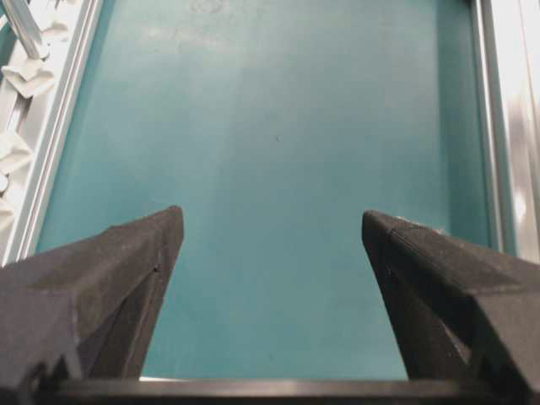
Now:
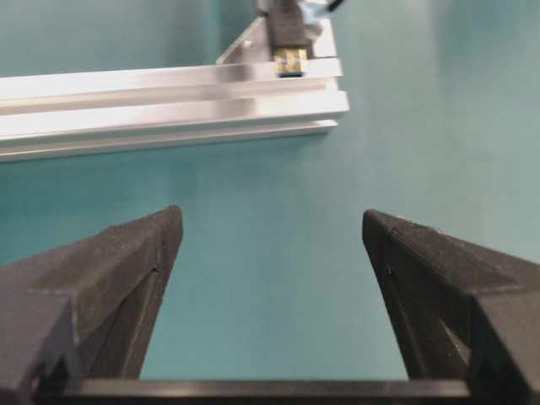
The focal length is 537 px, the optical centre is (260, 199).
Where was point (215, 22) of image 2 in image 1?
hidden
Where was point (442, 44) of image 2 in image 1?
out of view
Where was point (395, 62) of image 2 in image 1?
out of view
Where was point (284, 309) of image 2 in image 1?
out of view
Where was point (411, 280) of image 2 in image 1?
on the gripper
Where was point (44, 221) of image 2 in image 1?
out of view
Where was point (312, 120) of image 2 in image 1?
out of view
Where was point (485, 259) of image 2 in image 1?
on the gripper
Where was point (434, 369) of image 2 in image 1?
on the gripper
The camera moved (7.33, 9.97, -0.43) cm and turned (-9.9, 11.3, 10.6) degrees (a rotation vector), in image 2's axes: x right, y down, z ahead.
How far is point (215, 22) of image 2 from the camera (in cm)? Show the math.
In image 1: hidden, so can't triangulate
Depth ≈ 29.9 cm
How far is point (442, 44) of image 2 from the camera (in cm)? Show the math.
In image 1: out of view, so can't triangulate
Depth ≈ 32.2 cm
